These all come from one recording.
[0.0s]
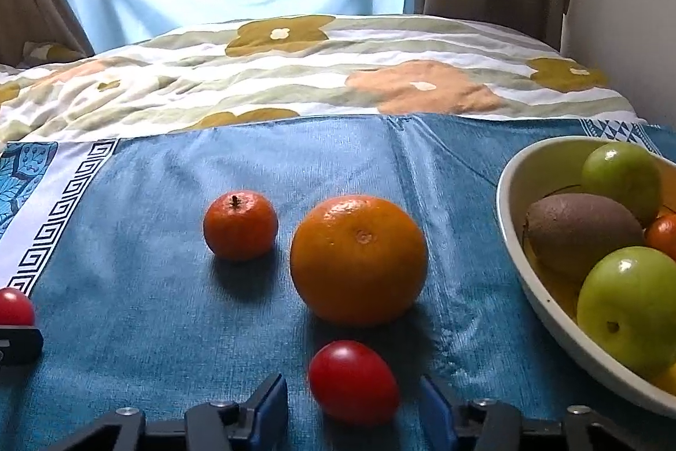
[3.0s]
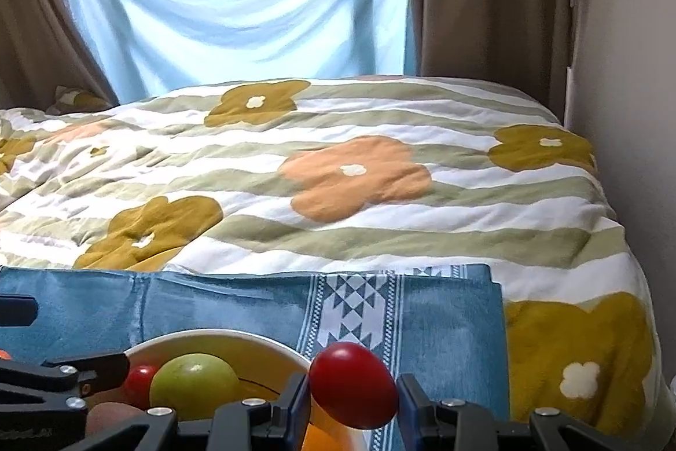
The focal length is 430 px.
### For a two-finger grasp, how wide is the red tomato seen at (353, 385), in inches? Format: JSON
{"result_in": 1.2}

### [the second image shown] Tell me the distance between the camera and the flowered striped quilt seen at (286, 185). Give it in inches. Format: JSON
{"result_in": 30.5}

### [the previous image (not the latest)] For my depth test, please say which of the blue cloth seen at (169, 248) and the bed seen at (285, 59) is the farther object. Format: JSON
{"result": "bed"}

